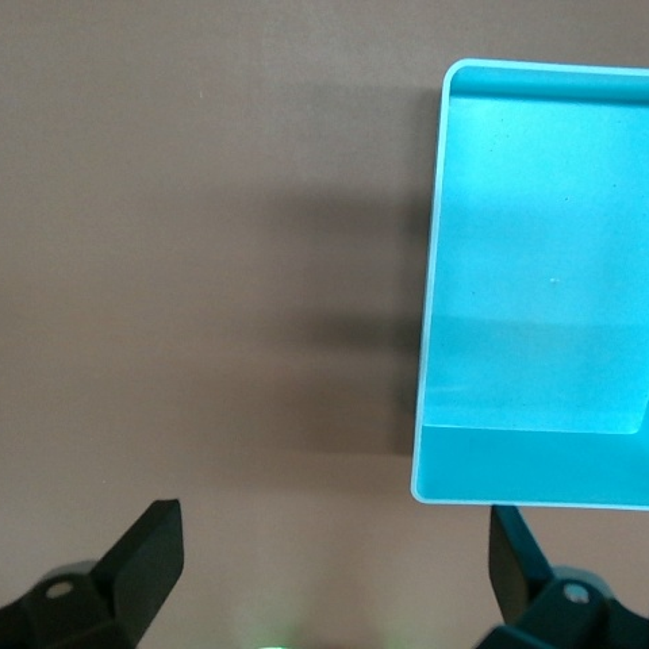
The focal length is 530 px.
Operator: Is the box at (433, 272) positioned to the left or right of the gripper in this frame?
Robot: Going by the photo, right.
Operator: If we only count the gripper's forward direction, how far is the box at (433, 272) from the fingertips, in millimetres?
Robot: Approx. 200 millimetres.
